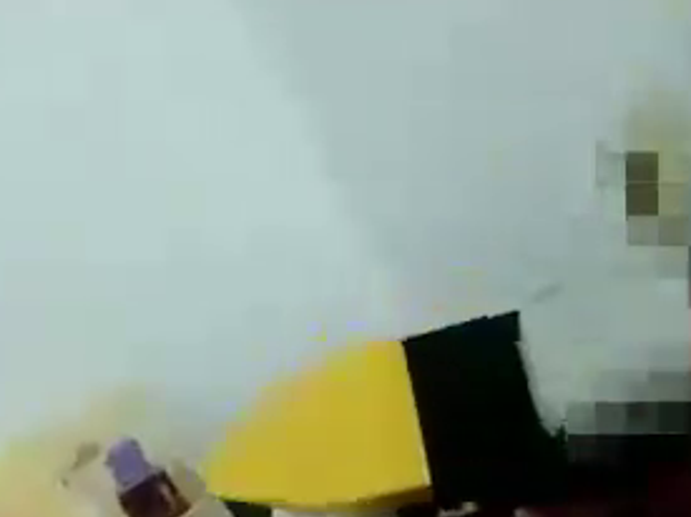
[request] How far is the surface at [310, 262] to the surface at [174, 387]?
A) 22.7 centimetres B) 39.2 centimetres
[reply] A)
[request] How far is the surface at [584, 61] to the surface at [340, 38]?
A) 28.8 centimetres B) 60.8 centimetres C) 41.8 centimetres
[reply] A)
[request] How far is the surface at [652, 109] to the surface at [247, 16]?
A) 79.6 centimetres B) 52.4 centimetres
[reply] B)
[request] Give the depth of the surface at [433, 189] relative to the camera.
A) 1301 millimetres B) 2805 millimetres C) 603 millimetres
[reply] C)
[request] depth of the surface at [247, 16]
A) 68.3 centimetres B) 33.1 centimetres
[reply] A)
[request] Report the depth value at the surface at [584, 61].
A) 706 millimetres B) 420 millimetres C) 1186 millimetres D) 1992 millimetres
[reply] B)
